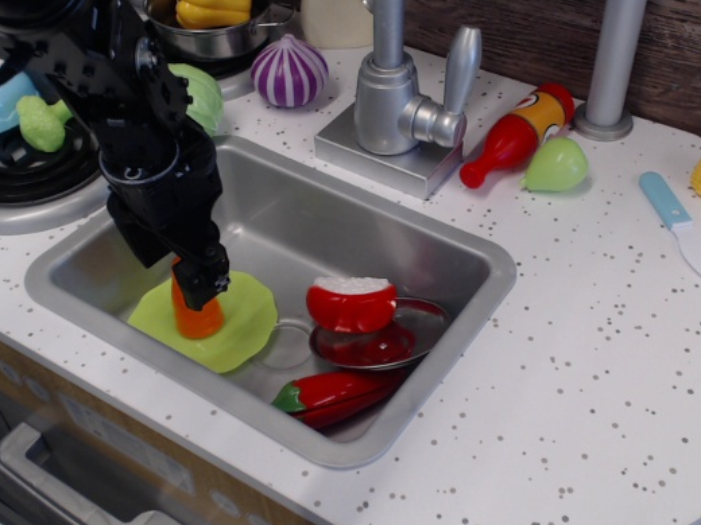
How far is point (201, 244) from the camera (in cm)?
44.5
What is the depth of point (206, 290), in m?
0.488
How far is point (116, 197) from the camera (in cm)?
48.1
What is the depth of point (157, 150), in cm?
40.7
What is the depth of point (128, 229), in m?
0.487
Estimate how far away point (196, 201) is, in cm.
45.6
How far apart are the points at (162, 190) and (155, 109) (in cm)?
6.0
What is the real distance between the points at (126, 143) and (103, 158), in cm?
2.7
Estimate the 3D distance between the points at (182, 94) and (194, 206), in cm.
6.8
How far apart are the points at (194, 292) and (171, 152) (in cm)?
8.4
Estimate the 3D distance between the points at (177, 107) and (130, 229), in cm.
10.9
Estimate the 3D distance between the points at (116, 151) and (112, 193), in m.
0.090
